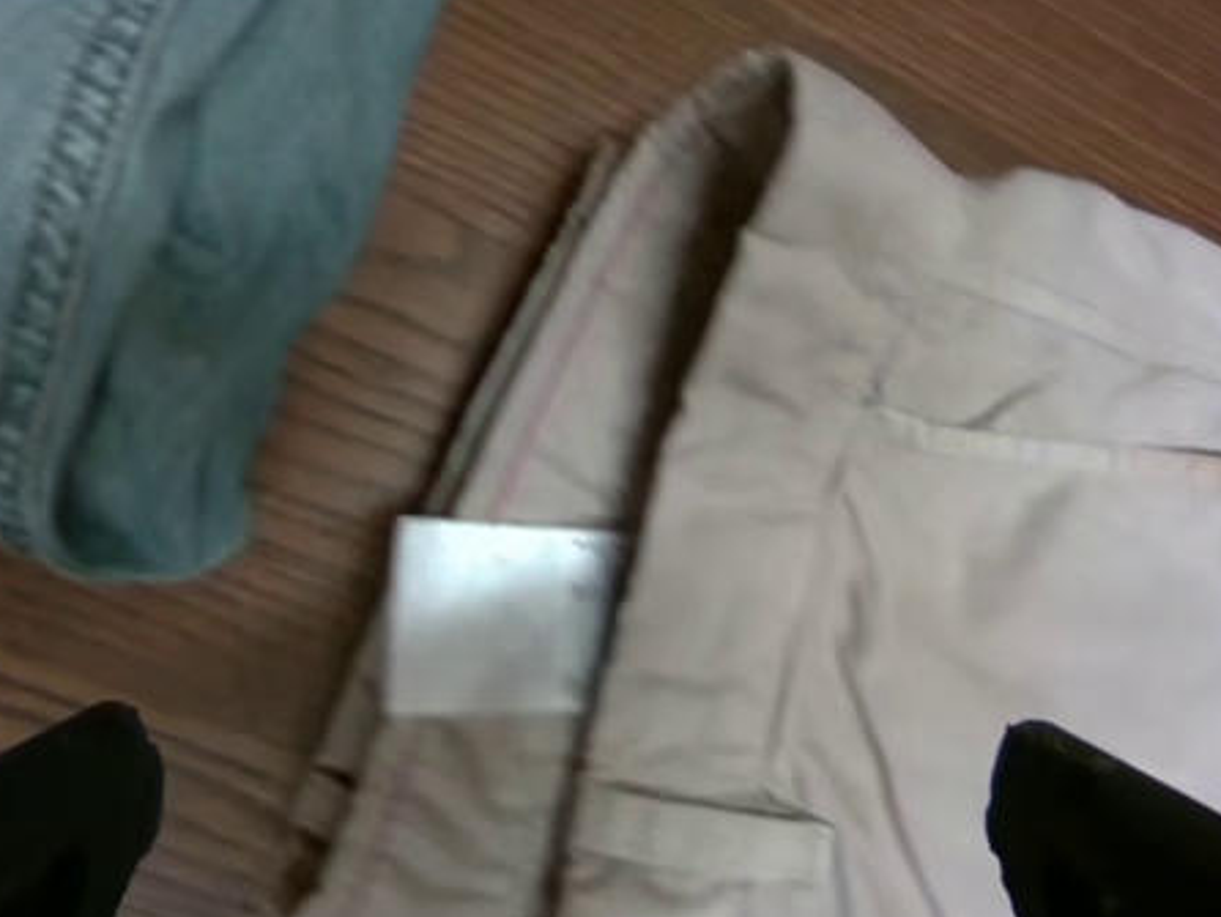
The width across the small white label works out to 2 inches.
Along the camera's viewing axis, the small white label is 8 inches out.
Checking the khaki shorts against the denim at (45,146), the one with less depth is the denim.
